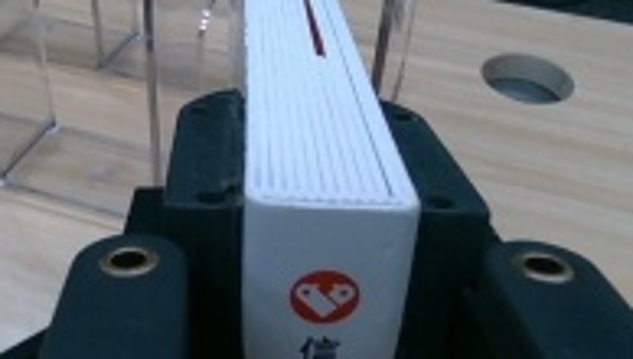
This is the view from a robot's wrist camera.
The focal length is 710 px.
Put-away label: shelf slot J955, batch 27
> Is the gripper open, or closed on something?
Closed on a white object
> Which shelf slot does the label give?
J955
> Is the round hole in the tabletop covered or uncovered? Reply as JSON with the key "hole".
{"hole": "uncovered"}
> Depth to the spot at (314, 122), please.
~3.4 in
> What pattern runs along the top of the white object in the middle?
Long parallel lines
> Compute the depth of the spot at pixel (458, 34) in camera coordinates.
~17.4 in
